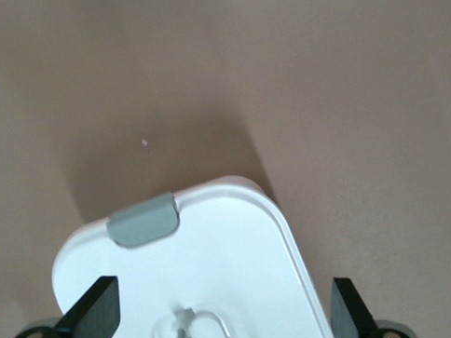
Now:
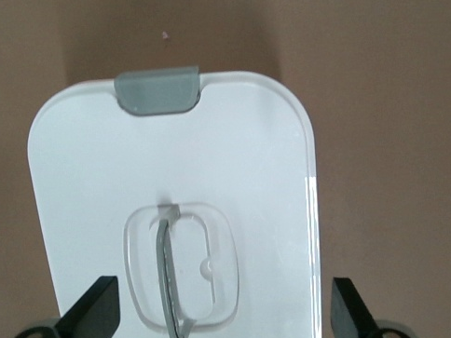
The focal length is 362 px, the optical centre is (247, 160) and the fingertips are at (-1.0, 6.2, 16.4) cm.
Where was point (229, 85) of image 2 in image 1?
[201, 204]
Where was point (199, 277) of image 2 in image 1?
out of view
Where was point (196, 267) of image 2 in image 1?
out of view
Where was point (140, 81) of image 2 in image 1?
[127, 222]
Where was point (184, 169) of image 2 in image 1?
[185, 279]
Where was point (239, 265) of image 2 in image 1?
out of view
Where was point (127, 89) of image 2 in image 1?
[119, 231]
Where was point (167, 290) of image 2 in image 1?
out of view
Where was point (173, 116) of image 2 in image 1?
[163, 240]
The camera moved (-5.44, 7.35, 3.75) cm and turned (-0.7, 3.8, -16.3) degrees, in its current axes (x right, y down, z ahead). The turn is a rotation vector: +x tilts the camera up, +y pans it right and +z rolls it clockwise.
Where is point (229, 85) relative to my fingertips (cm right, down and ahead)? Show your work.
Same point in image 1: (201, 204)
Lens distortion: small
Corrected for the turn = (201, 204) rotated by (0.7, -3.8, 16.3) degrees = (167, 182)
Parallax in y = 182 - 85 = 97 px
Pixels from centre = 182 - 160 = 22 px
Depth = (focal length × move down - pixels from centre × move ahead) / parallax = (362 × 7.35 - 22 × 3.75) / 97 = (2660.7 - 82.5) / 97 = 2578.2 / 97 = 26.6 cm
Right of the camera = (x - centre x) × depth / focal length = (229 - 247) × 26.6 / 362 = -1.3 cm
Down from the camera = (y - centre y) × depth / focal length = (85 - 160) × 26.6 / 362 = -5.5 cm
Offset = (right, down, depth) - fingertips = (-1.3, -5.5, 26.6) - (-1.0, 6.2, 16.4) = (-0.3, -11.7, 10.2) cm
Would closing now pinch that exact spot? no
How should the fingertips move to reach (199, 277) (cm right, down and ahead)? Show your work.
Same point in image 1: out of view, so can't triangulate
Depth ≈ 30.7 cm
Right of the camera = (x - centre x) × depth / focal length = (199 - 247) × 30.7 / 362 = -4.1 cm
Down from the camera = (y - centre y) × depth / focal length = (277 - 160) × 30.7 / 362 = 9.9 cm
Offset = (right, down, depth) - fingertips = (-4.1, 9.9, 30.7) - (-1.0, 6.2, 16.4) = (-3.1, 3.7, 14.3) cm
Would closing now pinch that exact spot? no
